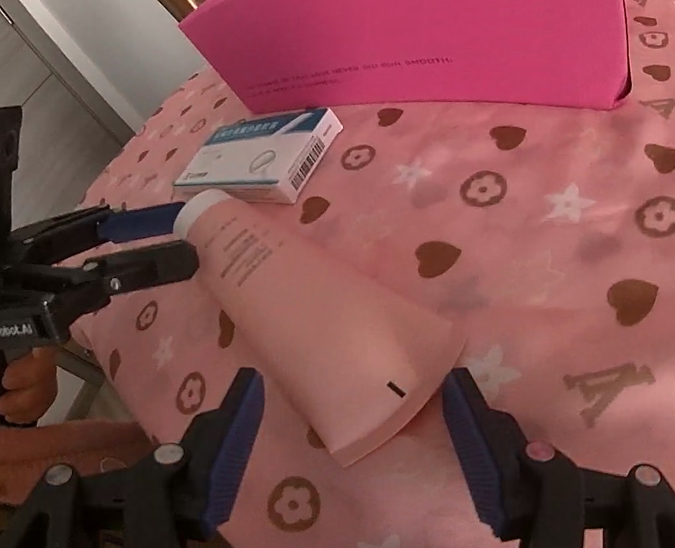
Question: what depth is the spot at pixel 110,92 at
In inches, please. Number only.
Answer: 45.8

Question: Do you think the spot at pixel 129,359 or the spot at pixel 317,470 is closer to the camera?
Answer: spot at pixel 317,470

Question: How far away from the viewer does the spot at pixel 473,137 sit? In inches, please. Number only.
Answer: 7.1

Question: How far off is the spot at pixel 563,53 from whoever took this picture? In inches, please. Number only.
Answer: 5.4

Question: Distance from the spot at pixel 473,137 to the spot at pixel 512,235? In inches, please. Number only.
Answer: 2.6

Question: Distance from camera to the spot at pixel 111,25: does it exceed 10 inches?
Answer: yes

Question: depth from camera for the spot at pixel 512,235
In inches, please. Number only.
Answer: 5.5

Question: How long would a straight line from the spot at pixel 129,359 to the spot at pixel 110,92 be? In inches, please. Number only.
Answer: 54.8

